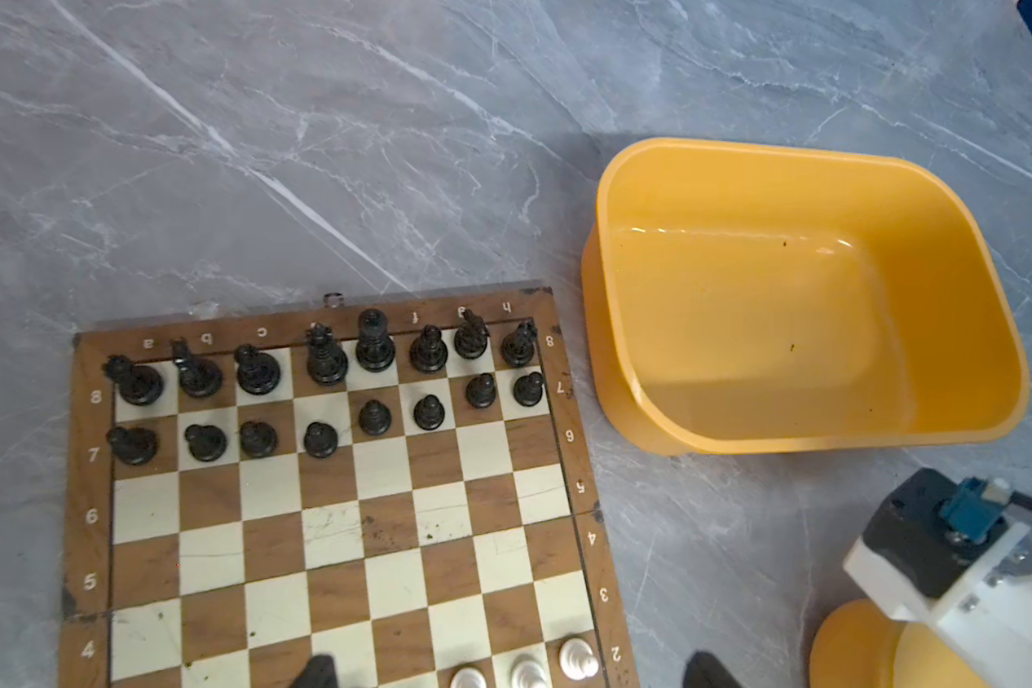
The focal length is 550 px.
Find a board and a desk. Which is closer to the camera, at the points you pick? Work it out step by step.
Board: at (336, 527), depth ≈ 25.6 cm
Desk: at (6, 148), depth ≈ 29.6 cm
Compare the depths: 25.6 < 29.6
Closer to the camera: board
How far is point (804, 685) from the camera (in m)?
0.293
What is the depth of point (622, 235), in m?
0.352
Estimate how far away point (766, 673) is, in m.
0.290
